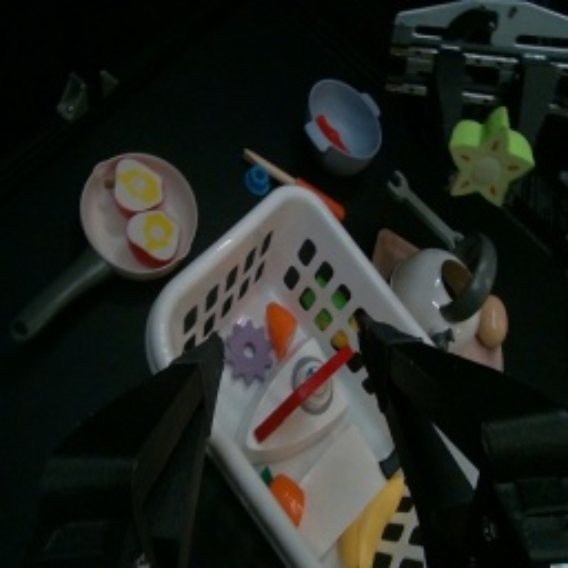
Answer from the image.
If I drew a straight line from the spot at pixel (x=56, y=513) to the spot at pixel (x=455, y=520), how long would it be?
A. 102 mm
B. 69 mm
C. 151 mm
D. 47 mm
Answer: A
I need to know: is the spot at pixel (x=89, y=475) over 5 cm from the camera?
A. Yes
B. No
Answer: A
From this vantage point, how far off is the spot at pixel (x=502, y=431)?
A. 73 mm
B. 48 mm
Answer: A
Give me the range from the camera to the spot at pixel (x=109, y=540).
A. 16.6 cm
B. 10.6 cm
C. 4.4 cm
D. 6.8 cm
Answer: D
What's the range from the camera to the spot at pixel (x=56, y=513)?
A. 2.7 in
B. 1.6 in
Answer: A
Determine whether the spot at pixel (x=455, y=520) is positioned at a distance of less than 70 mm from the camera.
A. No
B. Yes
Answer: A
